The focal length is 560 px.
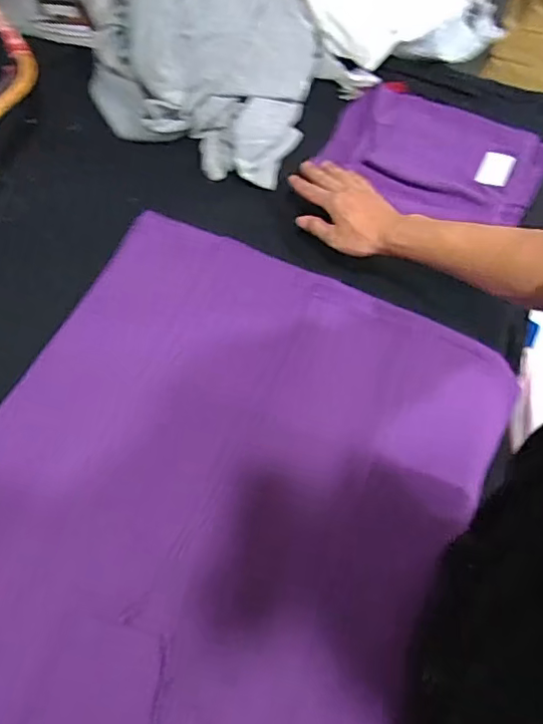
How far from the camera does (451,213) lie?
0.789 m

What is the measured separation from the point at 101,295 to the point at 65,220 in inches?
7.25

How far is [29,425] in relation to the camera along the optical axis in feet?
1.991

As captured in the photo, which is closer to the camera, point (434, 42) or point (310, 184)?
point (310, 184)

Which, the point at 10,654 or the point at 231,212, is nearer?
the point at 10,654

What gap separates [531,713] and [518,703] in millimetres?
11

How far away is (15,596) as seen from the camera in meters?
0.564

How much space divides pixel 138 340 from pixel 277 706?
39.9 centimetres

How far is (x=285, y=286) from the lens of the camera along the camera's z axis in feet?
2.368

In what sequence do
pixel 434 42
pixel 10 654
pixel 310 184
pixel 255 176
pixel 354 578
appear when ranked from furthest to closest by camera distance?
1. pixel 434 42
2. pixel 255 176
3. pixel 310 184
4. pixel 354 578
5. pixel 10 654

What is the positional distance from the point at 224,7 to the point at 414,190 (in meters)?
0.370

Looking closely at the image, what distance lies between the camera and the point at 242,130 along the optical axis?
76.8cm

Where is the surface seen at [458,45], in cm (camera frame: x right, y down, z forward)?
(29.8, -51.0, 89.0)

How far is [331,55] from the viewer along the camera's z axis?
86.6cm

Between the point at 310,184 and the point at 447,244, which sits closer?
the point at 447,244

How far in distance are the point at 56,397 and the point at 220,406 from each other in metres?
0.186

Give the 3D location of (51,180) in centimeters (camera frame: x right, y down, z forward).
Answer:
(-32.2, -26.6, 77.8)

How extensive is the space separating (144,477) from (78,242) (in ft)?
1.250

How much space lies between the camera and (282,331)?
0.707 m

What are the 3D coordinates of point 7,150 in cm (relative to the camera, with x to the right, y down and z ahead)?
(-38.0, -30.5, 75.6)

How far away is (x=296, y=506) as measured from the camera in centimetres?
64.2

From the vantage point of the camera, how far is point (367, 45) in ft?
2.794

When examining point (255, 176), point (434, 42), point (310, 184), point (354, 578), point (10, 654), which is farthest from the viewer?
point (434, 42)
